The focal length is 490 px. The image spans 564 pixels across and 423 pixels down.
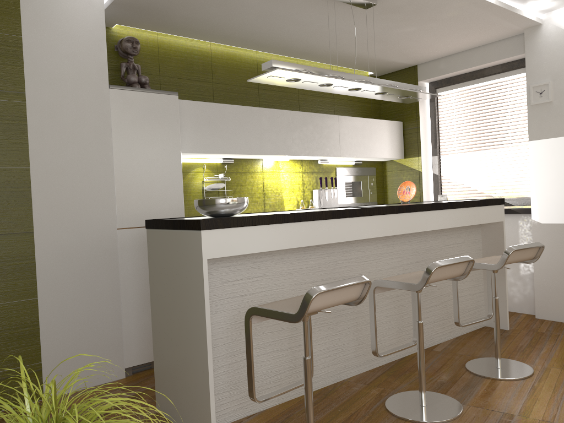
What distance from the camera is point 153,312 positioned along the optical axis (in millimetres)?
2846

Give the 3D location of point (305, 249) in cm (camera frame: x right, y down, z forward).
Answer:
(15, 24, 305)

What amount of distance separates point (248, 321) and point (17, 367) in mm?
1793

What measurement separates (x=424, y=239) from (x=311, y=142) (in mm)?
1573

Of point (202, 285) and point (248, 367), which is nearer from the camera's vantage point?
point (248, 367)

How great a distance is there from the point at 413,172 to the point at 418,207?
232cm

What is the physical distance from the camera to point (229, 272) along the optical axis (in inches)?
106

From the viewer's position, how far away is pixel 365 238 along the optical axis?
10.1ft

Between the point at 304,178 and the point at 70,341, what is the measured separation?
111 inches

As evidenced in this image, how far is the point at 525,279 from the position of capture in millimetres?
4709

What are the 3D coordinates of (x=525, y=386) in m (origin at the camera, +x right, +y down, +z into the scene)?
(1.48, 1.07, 2.98)

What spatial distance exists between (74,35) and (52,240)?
4.56ft

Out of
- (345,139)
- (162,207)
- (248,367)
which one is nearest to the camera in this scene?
(248,367)

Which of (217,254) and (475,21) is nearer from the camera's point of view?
(217,254)

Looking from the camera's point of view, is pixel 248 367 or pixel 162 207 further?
pixel 162 207

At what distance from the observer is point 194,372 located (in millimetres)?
2487

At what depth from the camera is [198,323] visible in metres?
2.43

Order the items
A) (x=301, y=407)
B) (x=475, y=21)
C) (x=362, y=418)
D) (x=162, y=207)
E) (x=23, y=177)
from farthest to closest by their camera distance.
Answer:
1. (x=475, y=21)
2. (x=162, y=207)
3. (x=23, y=177)
4. (x=301, y=407)
5. (x=362, y=418)

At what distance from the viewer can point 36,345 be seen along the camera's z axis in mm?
3124

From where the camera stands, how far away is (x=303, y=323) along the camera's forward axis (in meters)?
2.21

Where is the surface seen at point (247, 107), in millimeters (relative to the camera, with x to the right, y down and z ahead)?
(-311, -922, 4337)

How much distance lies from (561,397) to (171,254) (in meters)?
2.36

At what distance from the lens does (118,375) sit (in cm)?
345
